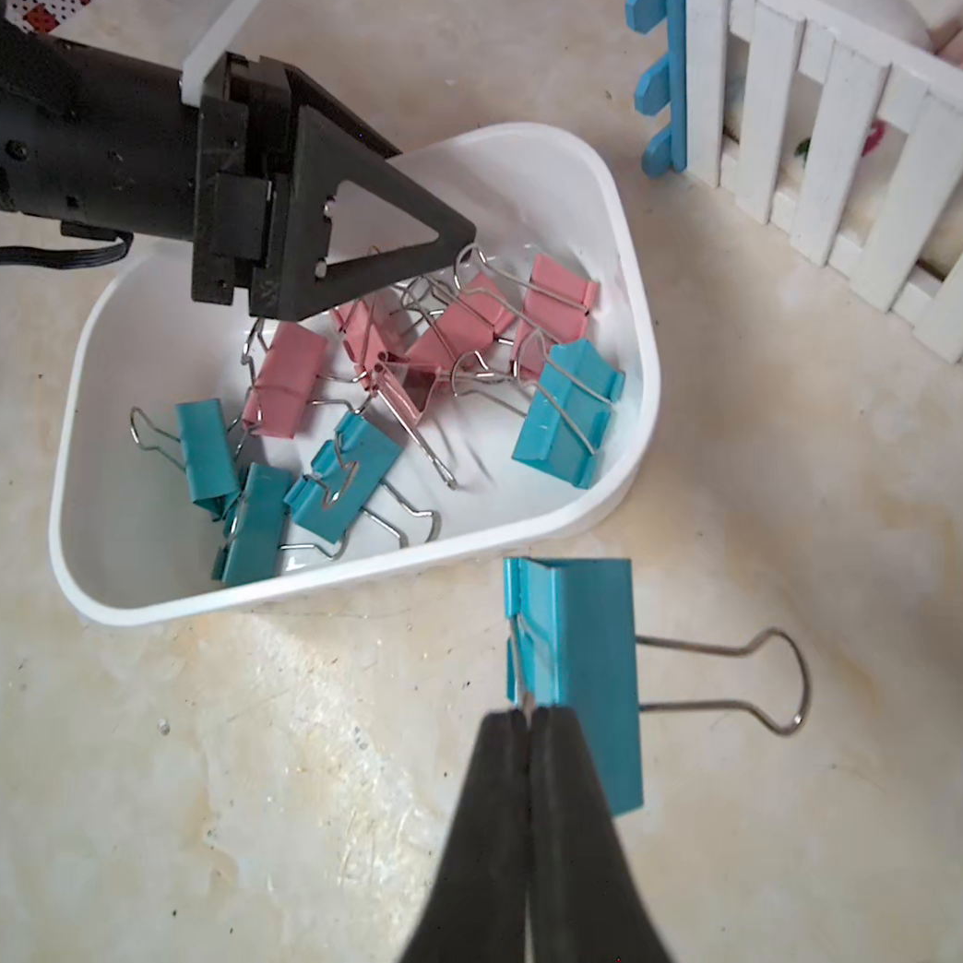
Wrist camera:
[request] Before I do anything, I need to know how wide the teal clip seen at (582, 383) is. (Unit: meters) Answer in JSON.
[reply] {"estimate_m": 0.032}
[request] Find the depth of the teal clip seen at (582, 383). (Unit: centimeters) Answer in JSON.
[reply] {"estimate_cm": 25.8}
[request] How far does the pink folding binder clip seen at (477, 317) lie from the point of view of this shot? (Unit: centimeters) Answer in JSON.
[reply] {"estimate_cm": 29.0}
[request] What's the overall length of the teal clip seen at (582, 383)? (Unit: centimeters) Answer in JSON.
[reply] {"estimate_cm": 5.3}
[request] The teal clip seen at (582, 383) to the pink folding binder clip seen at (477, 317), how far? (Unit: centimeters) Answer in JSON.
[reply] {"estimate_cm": 6.3}
